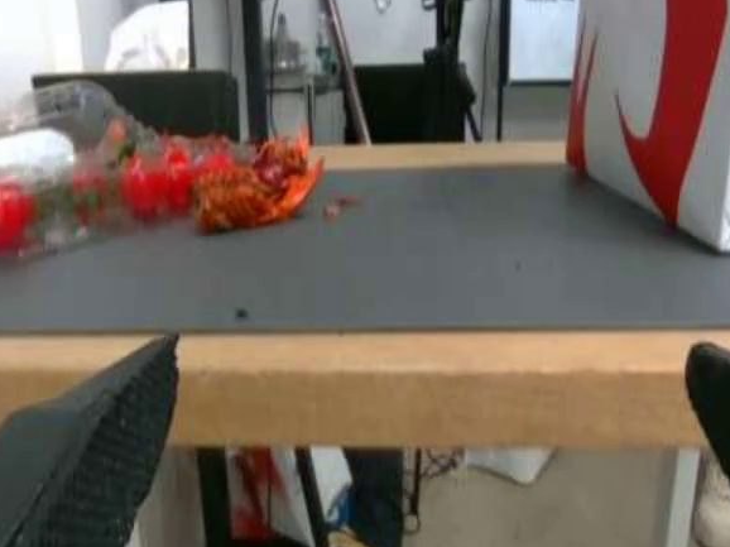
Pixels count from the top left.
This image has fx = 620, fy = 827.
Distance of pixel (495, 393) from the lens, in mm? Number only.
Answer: 194
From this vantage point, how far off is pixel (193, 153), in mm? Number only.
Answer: 478
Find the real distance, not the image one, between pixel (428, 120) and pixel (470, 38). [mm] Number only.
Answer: 445
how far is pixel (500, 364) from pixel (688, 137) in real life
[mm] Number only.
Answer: 189
